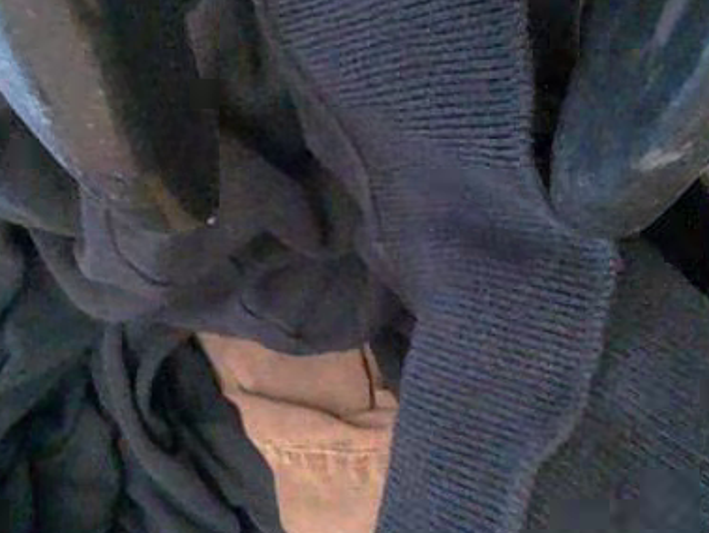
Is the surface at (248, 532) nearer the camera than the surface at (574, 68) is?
No.

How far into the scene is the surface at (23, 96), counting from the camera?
6.8 centimetres.

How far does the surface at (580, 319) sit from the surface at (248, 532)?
24.7 centimetres.

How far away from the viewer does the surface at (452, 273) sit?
10.9 centimetres.

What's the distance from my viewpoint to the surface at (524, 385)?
10.0 centimetres.

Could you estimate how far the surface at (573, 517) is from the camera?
10.5 centimetres.

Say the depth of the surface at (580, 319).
9.7 centimetres.

